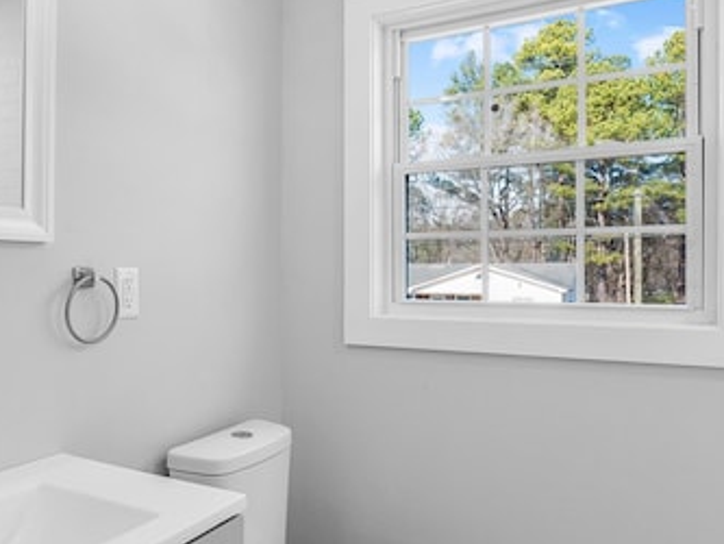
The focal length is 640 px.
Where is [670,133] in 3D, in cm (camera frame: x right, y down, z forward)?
(83, -38, 189)

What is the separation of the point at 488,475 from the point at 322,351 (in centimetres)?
64

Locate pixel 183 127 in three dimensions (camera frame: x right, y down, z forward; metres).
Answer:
(-0.50, -0.41, 1.75)

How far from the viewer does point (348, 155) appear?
2125mm

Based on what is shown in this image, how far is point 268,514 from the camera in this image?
1.76 metres

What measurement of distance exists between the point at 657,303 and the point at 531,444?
20.6 inches

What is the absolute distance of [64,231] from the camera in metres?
1.35

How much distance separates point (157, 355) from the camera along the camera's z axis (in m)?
1.64

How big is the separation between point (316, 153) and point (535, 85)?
715 millimetres

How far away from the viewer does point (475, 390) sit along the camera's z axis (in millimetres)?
1969

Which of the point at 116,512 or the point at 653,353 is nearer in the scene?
the point at 116,512

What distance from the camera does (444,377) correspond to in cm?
201

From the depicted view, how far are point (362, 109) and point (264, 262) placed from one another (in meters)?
0.59

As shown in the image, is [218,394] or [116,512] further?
[218,394]

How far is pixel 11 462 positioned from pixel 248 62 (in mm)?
1400

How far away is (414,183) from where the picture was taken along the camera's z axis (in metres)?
2.20

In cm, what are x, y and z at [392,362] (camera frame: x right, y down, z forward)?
(9, 29, 207)

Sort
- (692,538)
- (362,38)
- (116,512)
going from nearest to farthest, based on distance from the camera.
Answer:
(116,512) < (692,538) < (362,38)

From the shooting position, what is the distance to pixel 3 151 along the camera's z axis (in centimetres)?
121

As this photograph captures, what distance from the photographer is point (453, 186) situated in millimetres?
2139

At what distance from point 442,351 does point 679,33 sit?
1096 mm

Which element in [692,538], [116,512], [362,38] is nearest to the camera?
[116,512]

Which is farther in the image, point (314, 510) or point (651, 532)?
point (314, 510)
